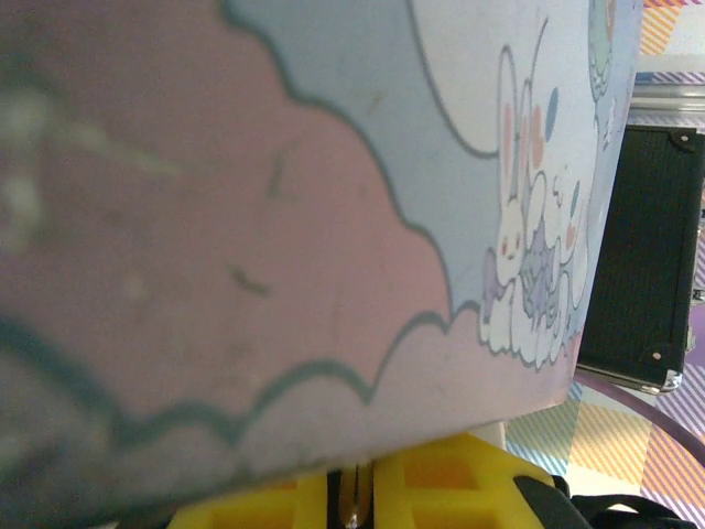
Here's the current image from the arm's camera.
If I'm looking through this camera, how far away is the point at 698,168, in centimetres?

46

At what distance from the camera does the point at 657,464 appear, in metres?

0.57

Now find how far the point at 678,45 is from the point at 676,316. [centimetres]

40

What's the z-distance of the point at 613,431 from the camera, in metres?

0.60

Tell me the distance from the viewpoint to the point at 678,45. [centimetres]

57

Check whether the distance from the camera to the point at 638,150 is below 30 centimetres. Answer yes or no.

No.

